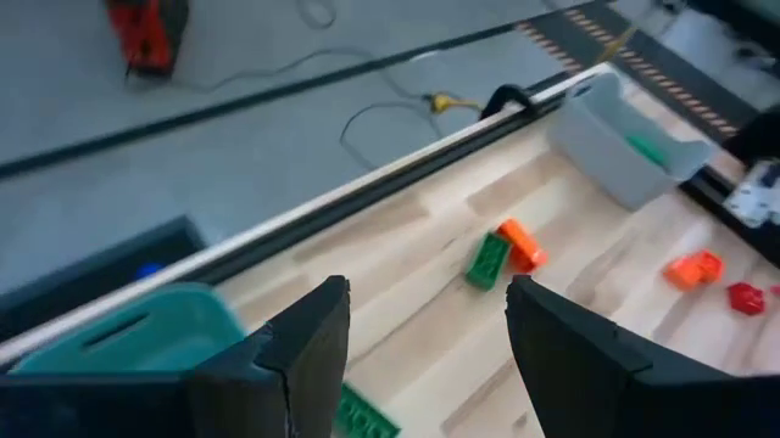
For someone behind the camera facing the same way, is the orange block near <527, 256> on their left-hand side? no
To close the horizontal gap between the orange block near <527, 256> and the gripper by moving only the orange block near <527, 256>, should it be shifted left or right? left
